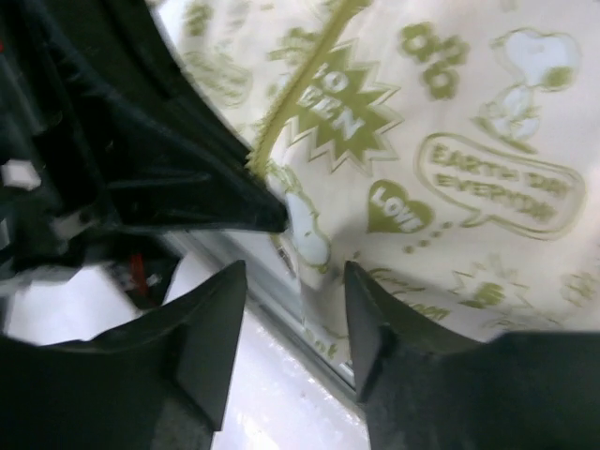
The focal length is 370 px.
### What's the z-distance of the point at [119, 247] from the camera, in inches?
About 16.6 in

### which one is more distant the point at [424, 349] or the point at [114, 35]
The point at [114, 35]

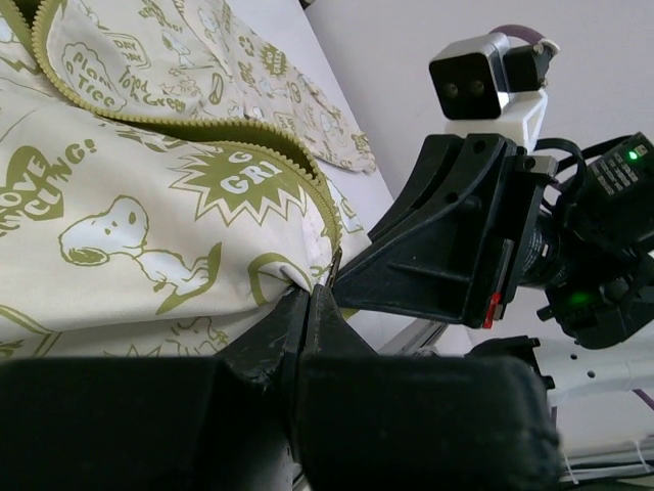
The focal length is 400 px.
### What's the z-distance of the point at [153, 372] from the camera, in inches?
About 1.3 in

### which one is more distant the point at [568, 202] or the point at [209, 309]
The point at [568, 202]

